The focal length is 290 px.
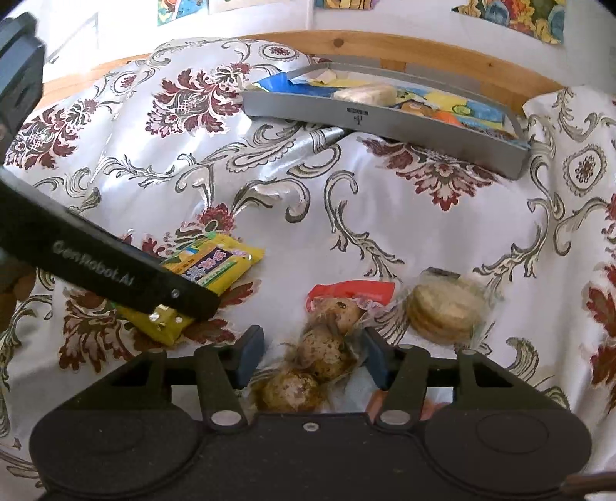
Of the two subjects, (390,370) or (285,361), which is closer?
(390,370)

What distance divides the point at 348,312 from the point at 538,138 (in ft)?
0.973

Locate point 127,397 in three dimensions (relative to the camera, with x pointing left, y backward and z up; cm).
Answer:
(4.6, -5.5, -3.3)

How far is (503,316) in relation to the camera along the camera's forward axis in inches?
6.21

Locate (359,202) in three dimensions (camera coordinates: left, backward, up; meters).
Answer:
(-0.040, -0.237, 0.053)

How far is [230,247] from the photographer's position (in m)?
0.204

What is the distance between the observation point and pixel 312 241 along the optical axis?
0.230 metres

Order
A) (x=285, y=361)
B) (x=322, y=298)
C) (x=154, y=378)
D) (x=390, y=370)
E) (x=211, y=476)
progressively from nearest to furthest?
(x=211, y=476) < (x=154, y=378) < (x=390, y=370) < (x=285, y=361) < (x=322, y=298)

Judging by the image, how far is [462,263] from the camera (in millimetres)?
192

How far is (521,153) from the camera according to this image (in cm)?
20.7

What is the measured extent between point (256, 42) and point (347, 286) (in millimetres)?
486

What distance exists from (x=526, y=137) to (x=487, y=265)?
200 mm

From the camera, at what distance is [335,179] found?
0.242 metres

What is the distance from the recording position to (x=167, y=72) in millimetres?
347

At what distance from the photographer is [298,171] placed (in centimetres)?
24.9

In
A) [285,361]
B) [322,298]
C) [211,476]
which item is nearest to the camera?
[211,476]

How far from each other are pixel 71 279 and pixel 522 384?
0.470ft

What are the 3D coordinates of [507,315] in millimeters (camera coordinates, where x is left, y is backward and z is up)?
(-130, -158, -33)

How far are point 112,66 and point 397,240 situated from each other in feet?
2.257

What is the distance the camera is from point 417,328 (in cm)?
15.7

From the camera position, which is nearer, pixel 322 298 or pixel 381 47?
pixel 322 298

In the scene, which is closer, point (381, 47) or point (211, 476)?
point (211, 476)

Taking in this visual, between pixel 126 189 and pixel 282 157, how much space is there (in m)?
0.174
